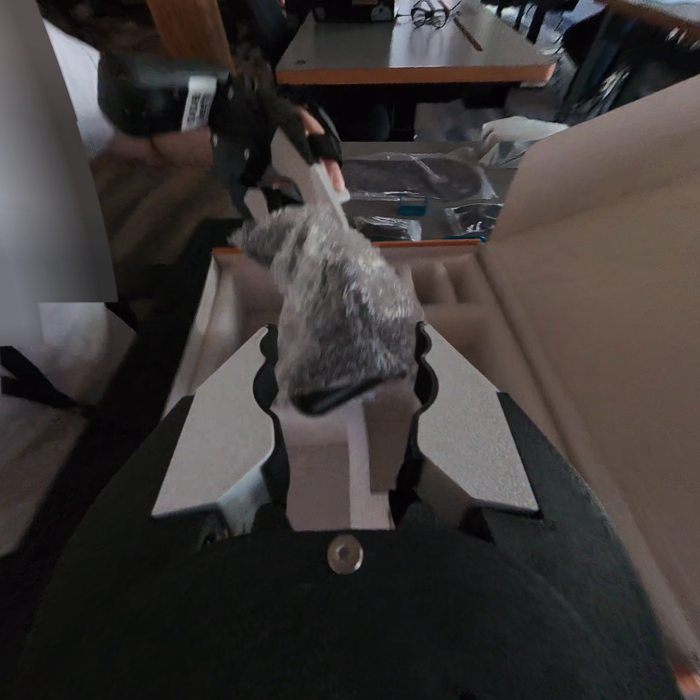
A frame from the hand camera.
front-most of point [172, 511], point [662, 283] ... point [172, 511]
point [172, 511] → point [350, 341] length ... 0.11 metres
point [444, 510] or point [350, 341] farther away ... point [350, 341]
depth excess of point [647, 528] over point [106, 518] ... 0.11 metres
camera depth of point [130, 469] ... 0.07 metres
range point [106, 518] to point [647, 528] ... 0.25 metres
